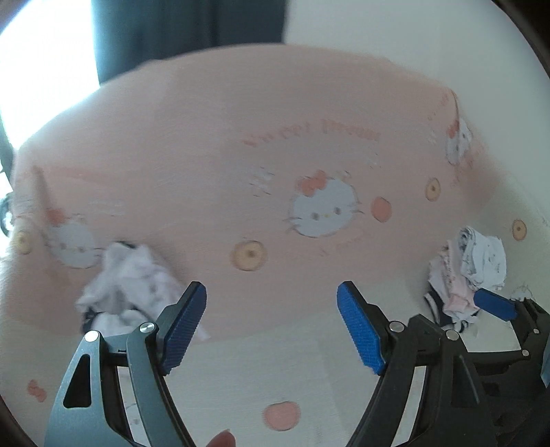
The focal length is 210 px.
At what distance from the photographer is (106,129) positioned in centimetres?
29.5

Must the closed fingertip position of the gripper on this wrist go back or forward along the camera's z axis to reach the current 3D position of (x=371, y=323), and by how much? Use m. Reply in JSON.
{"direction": "back", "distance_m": 0.051}

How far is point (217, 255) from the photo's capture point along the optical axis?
0.44 meters

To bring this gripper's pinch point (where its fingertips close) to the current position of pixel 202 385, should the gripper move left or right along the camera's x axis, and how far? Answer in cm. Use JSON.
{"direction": "left", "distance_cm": 12.3}

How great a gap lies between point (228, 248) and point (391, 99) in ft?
1.83

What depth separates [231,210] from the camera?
0.43 metres

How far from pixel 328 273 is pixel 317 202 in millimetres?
162

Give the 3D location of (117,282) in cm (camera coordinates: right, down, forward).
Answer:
(-30.2, 10.6, 32.6)

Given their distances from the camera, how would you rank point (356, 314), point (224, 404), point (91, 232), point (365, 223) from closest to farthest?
1. point (356, 314)
2. point (224, 404)
3. point (91, 232)
4. point (365, 223)

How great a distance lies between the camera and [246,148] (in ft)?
1.29

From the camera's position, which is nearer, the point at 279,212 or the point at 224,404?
the point at 224,404

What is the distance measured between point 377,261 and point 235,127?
43.6 centimetres

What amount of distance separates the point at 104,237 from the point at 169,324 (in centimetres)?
44.8

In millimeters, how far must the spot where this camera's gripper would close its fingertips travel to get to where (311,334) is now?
291

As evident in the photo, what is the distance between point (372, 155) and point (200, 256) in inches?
18.62

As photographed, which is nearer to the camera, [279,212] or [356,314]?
[356,314]

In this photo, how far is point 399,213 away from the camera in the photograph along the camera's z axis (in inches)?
20.52

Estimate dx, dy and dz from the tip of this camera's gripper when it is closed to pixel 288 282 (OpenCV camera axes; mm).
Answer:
(37, 80, 309)

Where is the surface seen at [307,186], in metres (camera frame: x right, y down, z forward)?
(0.078, -0.090, 0.456)

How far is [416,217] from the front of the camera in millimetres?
522

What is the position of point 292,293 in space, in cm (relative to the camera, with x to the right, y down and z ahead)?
(4.2, 13.5, 42.2)

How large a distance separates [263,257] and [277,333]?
0.17 metres

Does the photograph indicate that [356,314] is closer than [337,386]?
Yes

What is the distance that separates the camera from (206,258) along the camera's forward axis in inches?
17.34

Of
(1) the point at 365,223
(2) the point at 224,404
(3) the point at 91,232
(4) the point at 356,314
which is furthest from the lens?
(1) the point at 365,223

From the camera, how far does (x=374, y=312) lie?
87 millimetres

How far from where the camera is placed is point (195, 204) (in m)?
0.41
